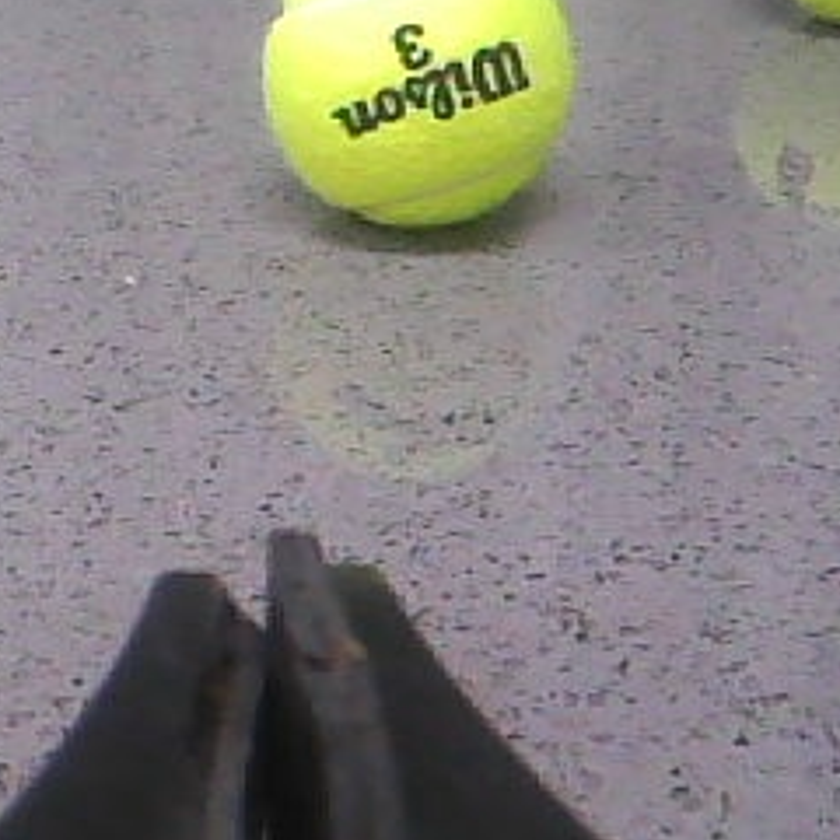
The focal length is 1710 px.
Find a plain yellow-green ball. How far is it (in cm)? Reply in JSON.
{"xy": [421, 47], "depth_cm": 35.1}
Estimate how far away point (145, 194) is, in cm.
40.9
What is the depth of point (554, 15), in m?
0.367
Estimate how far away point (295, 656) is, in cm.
10.6
